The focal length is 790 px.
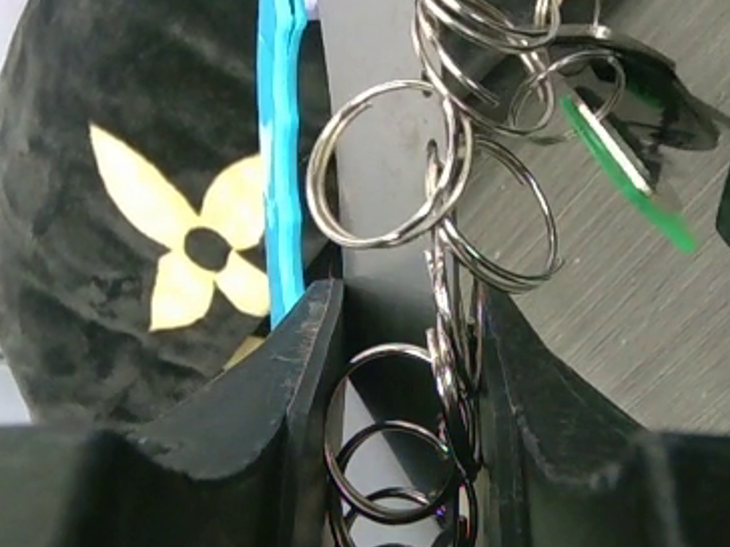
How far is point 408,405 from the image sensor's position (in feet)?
0.423

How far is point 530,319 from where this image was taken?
0.455 meters

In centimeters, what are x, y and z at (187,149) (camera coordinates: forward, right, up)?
(40.8, -9.1, 6.5)

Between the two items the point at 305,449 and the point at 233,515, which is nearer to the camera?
the point at 233,515

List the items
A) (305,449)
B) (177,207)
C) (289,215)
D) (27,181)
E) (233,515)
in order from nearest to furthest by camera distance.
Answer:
(233,515) → (305,449) → (289,215) → (177,207) → (27,181)

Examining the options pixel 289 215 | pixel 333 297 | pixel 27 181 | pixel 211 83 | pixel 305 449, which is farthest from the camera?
pixel 27 181

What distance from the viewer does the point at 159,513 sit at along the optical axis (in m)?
0.048

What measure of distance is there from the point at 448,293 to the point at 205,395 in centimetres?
4.4

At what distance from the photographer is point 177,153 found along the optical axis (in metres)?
0.410

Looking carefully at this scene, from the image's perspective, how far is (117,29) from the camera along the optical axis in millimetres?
397

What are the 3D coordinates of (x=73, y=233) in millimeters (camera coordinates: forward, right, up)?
(448, -163, 23)

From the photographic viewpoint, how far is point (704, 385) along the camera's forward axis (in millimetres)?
384

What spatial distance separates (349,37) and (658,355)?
1.047 ft

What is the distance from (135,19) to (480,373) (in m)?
0.339

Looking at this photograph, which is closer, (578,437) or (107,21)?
(578,437)

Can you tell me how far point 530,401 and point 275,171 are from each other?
0.116 meters

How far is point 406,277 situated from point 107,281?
1.203 ft

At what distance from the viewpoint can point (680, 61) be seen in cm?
41.5

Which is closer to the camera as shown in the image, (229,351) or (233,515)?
(233,515)

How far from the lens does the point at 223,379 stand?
3.85 inches

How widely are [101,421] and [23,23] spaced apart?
247 millimetres

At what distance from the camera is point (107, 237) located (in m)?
0.443

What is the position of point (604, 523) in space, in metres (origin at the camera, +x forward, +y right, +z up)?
(0.046, 0.014, -0.015)
